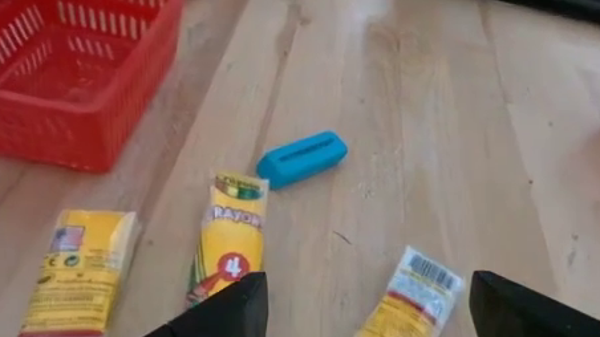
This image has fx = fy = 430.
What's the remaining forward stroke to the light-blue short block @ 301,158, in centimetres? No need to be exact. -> That'd be 16 cm.
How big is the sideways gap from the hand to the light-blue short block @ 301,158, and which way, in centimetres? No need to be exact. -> That's 3 cm left.
